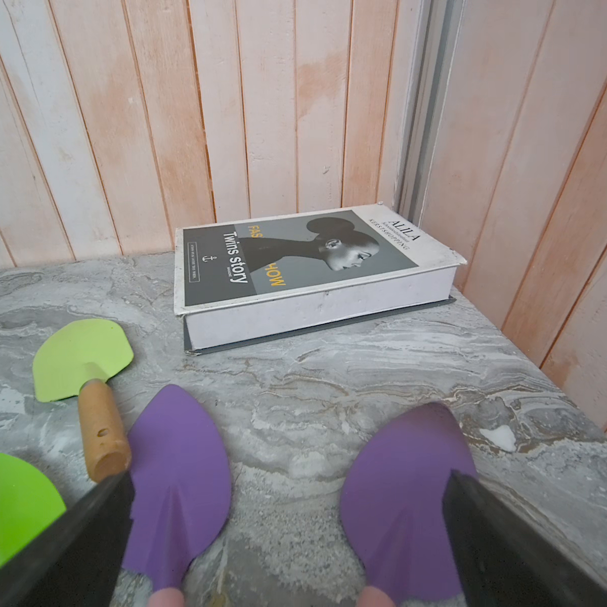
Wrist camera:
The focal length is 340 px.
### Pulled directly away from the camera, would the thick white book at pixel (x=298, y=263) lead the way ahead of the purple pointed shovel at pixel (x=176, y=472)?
yes

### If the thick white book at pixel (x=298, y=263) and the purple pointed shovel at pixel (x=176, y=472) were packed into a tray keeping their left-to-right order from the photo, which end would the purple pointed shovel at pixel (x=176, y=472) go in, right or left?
left

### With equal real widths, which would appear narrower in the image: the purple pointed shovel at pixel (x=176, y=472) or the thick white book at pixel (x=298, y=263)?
the thick white book

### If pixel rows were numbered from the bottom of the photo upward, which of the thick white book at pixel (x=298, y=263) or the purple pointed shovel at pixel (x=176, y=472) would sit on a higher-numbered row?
the thick white book

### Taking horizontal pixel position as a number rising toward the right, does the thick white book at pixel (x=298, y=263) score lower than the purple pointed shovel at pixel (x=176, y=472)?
no

